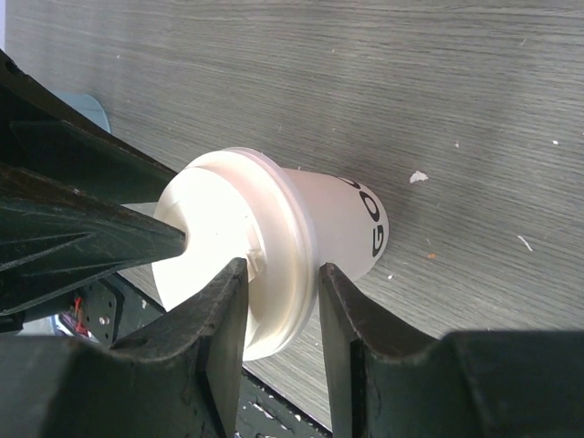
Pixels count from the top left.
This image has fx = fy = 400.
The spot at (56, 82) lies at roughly 18.1 inches from the camera.
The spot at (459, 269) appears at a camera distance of 8.6 inches.
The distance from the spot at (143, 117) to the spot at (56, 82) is 7.0 inches.
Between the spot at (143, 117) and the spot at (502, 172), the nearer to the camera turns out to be the spot at (502, 172).
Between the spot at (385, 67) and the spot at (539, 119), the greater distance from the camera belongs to the spot at (385, 67).
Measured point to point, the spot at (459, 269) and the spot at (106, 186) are 7.4 inches apart.
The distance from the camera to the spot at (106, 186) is 7.2 inches.
